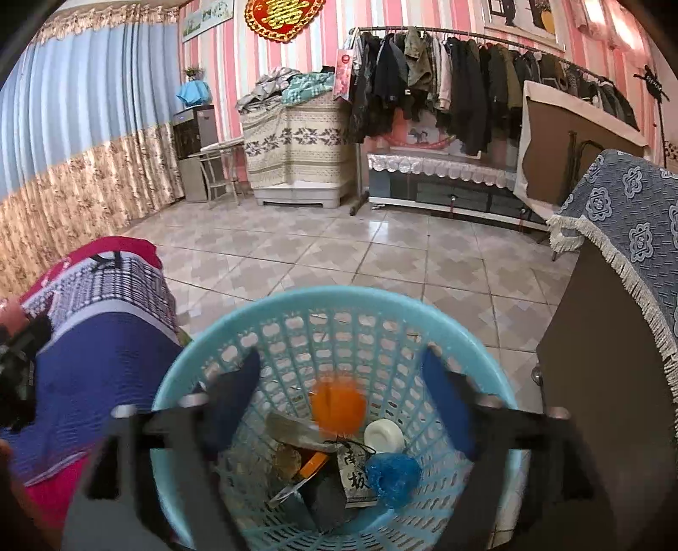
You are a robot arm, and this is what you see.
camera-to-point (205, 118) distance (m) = 2.02
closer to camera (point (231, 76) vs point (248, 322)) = point (248, 322)
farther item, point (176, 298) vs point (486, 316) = point (176, 298)
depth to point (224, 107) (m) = 2.06
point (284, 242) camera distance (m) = 1.45
